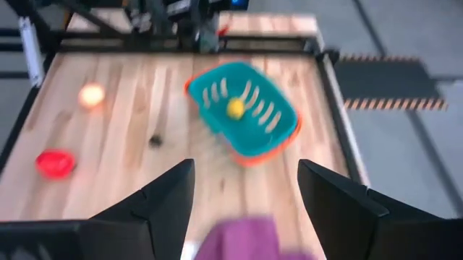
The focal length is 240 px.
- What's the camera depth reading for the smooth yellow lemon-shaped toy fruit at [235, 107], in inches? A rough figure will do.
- 22 inches
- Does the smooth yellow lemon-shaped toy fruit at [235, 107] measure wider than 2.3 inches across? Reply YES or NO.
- NO
